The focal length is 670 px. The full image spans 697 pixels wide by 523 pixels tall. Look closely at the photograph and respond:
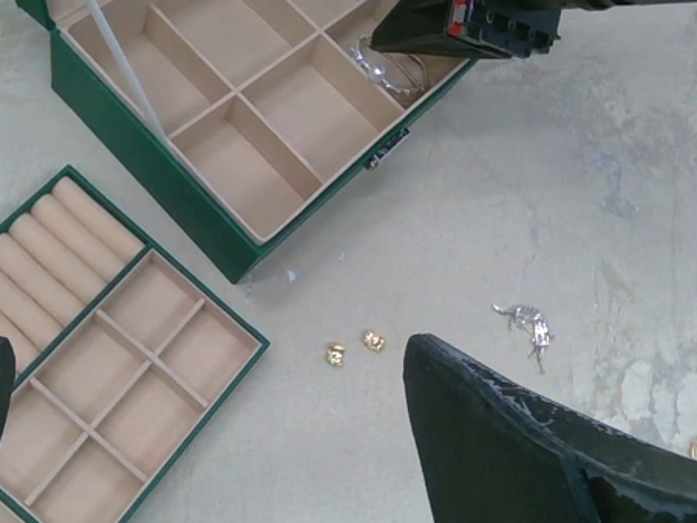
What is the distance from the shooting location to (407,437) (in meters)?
0.415

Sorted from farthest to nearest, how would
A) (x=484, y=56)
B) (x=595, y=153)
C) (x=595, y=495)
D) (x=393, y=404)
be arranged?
(x=595, y=153)
(x=393, y=404)
(x=484, y=56)
(x=595, y=495)

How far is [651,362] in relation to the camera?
504 millimetres

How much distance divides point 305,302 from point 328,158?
9.9cm

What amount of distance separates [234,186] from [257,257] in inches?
3.05

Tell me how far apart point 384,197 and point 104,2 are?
218 millimetres

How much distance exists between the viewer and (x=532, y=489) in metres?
0.091

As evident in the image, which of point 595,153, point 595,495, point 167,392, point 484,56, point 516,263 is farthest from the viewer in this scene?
point 595,153

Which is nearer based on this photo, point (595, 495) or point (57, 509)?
point (595, 495)

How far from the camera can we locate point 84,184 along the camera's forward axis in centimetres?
36.2

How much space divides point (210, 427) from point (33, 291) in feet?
0.407

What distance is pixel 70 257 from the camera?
13.69 inches

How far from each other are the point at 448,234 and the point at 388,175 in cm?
5.7

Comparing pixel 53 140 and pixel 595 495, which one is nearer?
pixel 595 495

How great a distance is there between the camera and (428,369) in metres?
0.135

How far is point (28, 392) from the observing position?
1.098ft

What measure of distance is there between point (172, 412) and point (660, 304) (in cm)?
36.4

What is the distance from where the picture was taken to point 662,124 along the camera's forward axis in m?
0.586

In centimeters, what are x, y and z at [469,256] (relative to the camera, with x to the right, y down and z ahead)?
(8.0, -0.4, 47.2)

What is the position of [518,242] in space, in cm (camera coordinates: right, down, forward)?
(11.7, -1.4, 49.2)

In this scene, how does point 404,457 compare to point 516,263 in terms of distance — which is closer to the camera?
point 404,457

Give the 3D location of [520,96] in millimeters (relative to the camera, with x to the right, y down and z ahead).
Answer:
(130, -128, 538)

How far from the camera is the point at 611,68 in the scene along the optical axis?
0.587 meters
